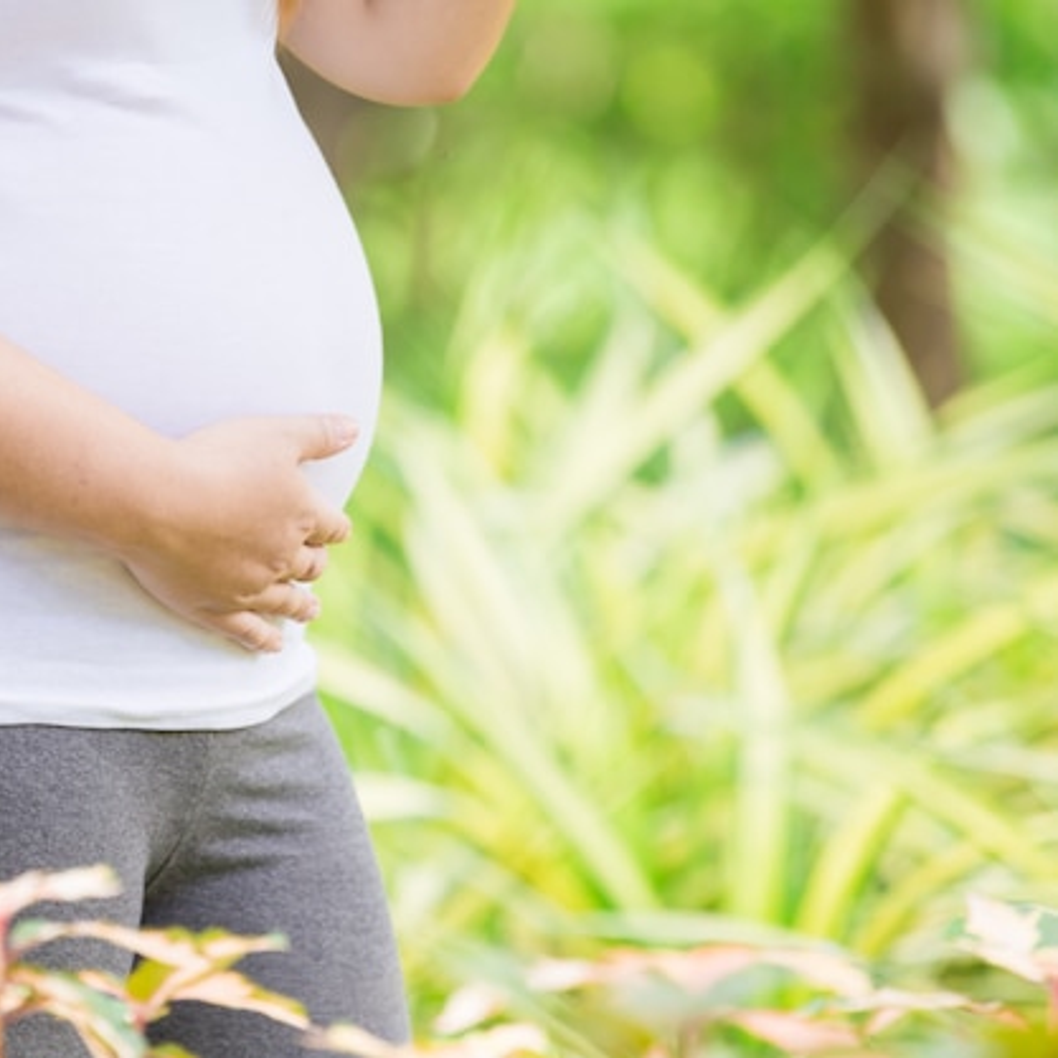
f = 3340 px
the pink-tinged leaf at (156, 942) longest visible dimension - 0.11 m
